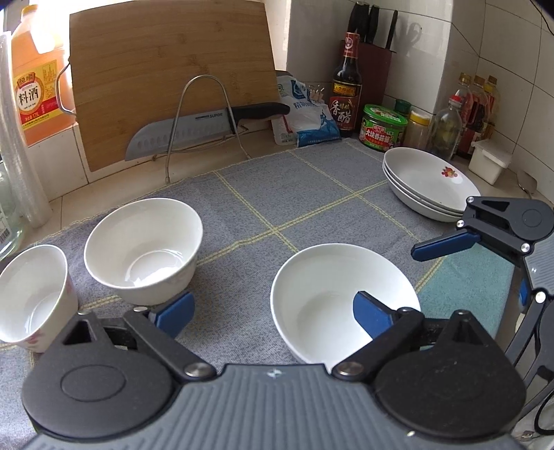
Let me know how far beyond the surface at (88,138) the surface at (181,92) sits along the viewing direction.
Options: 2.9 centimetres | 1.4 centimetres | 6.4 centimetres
6.4 centimetres
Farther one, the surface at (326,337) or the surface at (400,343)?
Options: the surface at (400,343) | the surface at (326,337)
the surface at (326,337)
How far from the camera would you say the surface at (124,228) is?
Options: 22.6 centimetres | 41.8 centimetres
22.6 centimetres
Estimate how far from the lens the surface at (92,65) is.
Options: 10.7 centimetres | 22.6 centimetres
22.6 centimetres
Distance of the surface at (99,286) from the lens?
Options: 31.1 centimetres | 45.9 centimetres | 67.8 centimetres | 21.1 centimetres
21.1 centimetres
